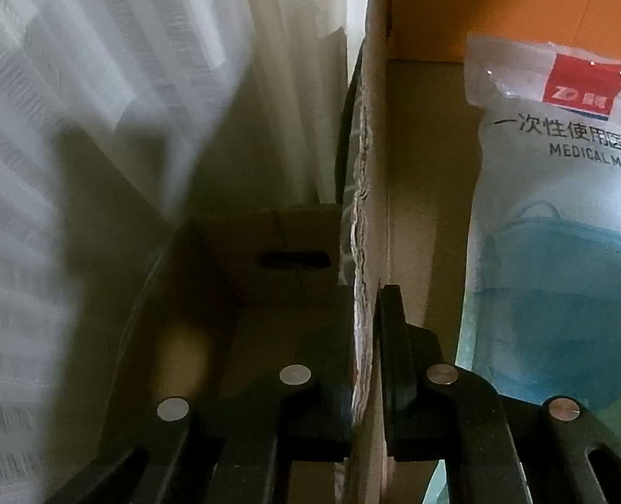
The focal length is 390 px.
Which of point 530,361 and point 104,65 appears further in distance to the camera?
point 104,65

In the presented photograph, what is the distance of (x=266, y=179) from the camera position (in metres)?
0.405

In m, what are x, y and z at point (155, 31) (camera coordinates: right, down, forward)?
(-0.106, -0.136, 0.214)

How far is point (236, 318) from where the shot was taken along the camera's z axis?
1.600 feet

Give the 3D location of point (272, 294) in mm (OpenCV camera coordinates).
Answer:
(-46, 50, 469)

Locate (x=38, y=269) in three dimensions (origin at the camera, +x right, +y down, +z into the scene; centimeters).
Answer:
(-20.9, 2.2, 25.0)

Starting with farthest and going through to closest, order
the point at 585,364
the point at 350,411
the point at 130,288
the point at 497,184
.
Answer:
the point at 130,288
the point at 497,184
the point at 585,364
the point at 350,411

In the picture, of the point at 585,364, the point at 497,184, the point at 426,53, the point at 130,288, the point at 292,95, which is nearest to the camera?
the point at 585,364

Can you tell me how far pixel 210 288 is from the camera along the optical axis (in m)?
0.430

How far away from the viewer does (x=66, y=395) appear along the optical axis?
28.6cm

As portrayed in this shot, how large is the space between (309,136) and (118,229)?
0.188 metres

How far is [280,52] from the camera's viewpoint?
26.1cm

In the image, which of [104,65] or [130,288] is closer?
[104,65]

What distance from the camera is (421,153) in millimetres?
195

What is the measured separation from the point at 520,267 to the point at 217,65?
0.235 metres

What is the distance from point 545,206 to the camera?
0.500ft

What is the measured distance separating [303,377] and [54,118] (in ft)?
0.743

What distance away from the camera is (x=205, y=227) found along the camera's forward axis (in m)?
0.393

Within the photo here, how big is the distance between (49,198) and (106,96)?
0.083 meters

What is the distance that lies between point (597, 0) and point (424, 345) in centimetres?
21.1

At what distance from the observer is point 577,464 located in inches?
1.98

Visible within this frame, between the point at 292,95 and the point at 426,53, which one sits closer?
the point at 426,53

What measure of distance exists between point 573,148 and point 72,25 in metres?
0.293
